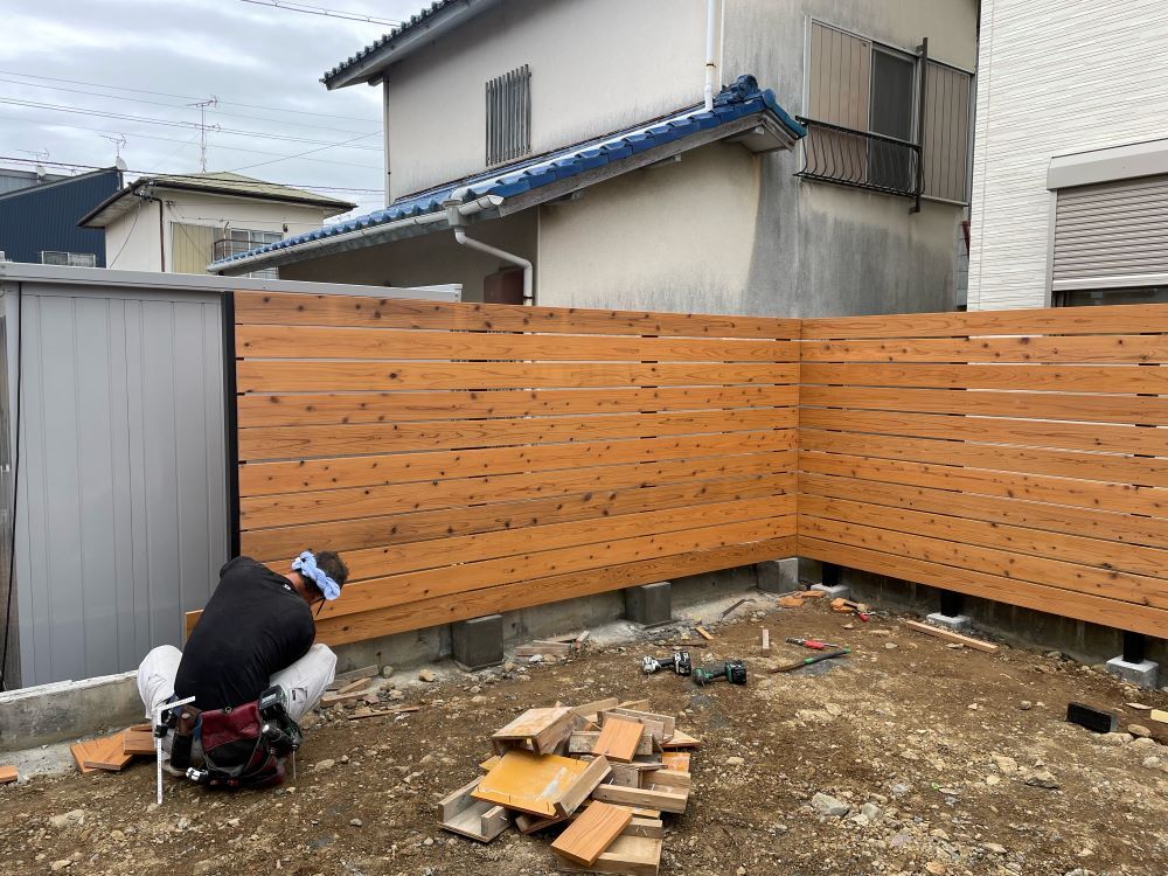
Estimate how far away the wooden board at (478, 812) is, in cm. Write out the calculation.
Opposite edges: (450, 793), (493, 840)
Actual size ≈ 29.4 cm
Size in pixels = √((493 − 450)² + (840 − 793)²) = 64 px
Focal length ≈ 830 px
Depth = focal length × actual size ÷ size in pixels = 830 × 29.4 ÷ 64 = 381.3 cm
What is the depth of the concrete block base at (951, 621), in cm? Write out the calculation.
Opposite edges: (925, 619), (971, 624)
Actual size ≈ 38.1 cm
Size in pixels = √((971 − 925)² + (624 − 619)²) = 46 px
Depth = focal length × actual size ÷ size in pixels = 830 × 38.1 ÷ 46 = 687.5 cm
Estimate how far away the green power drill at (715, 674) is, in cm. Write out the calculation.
Opposite edges: (691, 673), (747, 672)
Actual size ≈ 38.0 cm
Size in pixels = √((747 − 691)² + (673 − 672)²) = 56 px
Depth = focal length × actual size ÷ size in pixels = 830 × 38.0 ÷ 56 = 563.2 cm
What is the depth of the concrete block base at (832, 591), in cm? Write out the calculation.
Opposite edges: (810, 590), (849, 592)
Actual size ≈ 37.3 cm
Size in pixels = √((849 − 810)² + (592 − 590)²) = 39 px
Depth = focal length × actual size ÷ size in pixels = 830 × 37.3 ÷ 39 = 793.8 cm
